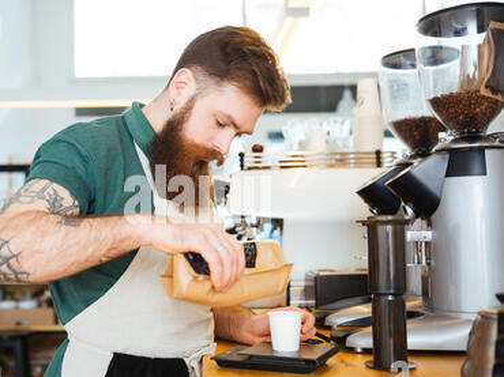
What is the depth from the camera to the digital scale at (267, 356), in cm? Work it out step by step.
Edge pixels: (212, 358), (333, 355)
True span parallel to the image plane ≈ 22.0 cm
Span in the image = √((333 - 212)² + (358 - 355)²) = 121 px
Focal length ≈ 550 px
Depth = focal length × true span / span in the image = 550 × 22.0 / 121 = 100.0 cm
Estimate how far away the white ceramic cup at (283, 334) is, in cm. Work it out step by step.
Edge pixels: (285, 309), (285, 353)
True span parallel to the image plane ≈ 8.3 cm
Span in the image = 353 - 309 = 44 px
Depth = focal length × true span / span in the image = 550 × 8.3 / 44 = 103.8 cm
